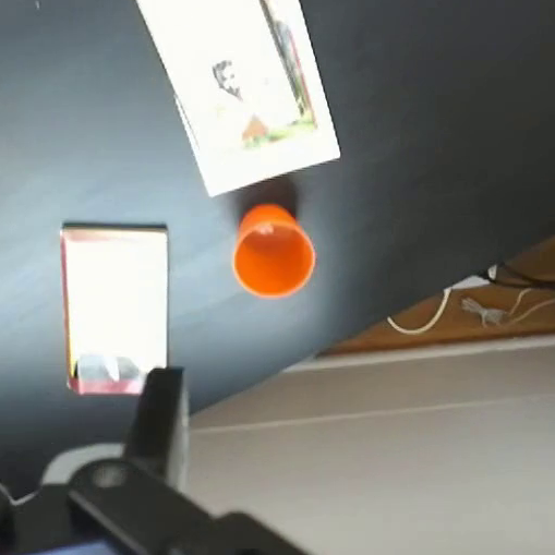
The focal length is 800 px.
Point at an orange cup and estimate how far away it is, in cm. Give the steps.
Location: (274, 251)
Endpoints: (274, 205), (274, 298)
Apparent span = 298 − 205 = 93 px
Actual span ≈ 9.2 cm
Depth = focal length × actual span ÷ apparent span = 800 × 9.2 ÷ 93 = 79.1 cm
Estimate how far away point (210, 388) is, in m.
0.904
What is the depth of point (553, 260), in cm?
120.6
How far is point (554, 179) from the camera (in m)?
0.814
